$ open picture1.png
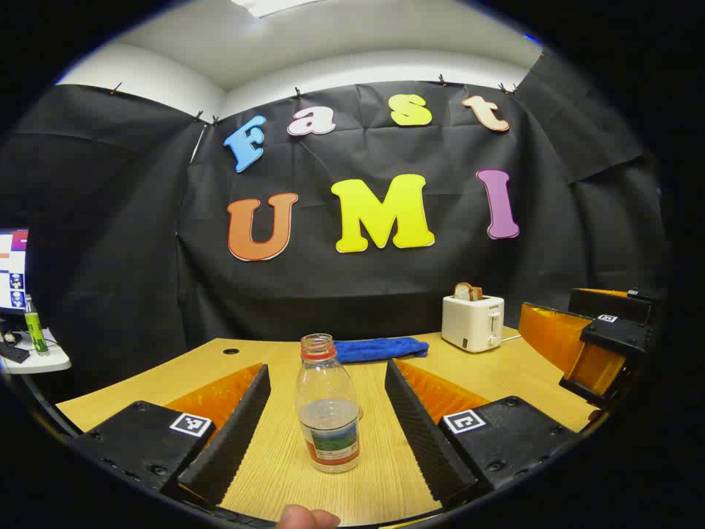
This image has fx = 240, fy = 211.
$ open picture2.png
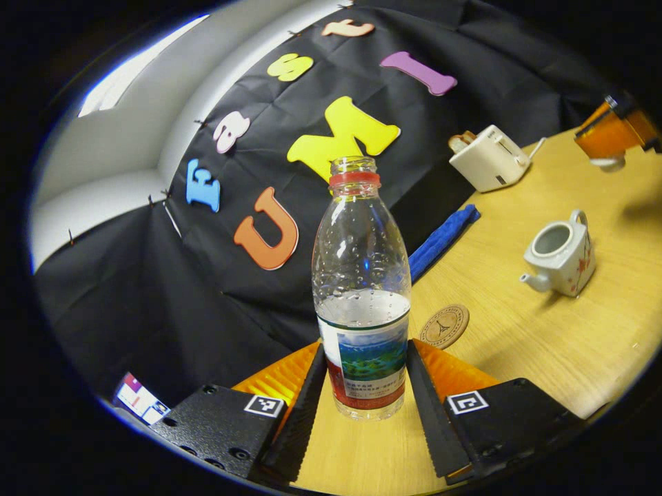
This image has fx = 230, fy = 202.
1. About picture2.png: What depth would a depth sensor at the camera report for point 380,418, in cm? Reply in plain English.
Maybe 10.9 cm.
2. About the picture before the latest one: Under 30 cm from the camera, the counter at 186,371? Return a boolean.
False
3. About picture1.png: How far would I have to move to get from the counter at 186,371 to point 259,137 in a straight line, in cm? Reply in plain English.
Straight line: 113.8 cm.
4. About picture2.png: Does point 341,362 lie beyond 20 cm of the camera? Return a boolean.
False
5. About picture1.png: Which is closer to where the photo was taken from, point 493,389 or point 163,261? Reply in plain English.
Point 493,389 is closer to the camera.
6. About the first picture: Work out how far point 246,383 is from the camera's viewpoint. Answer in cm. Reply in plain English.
Approximately 9.9 cm.
